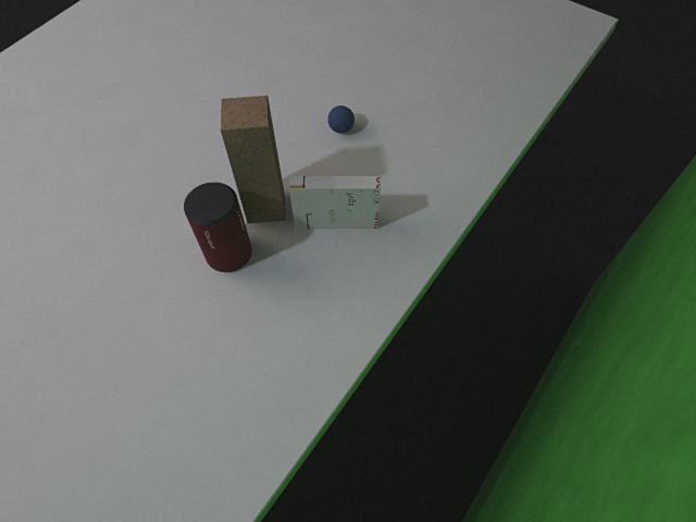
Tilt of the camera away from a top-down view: 31°
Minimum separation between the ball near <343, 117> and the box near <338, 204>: 6.0 in
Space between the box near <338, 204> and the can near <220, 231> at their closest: 2.6 in
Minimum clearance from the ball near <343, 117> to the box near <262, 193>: 5.2 in
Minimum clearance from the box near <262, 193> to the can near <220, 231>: 0.8 in
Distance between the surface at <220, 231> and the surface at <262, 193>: 3.9 in
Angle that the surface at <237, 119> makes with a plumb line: 90°
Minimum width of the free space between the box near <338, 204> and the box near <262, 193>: 0.6 in
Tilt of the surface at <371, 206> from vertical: 0°
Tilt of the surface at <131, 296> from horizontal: 0°
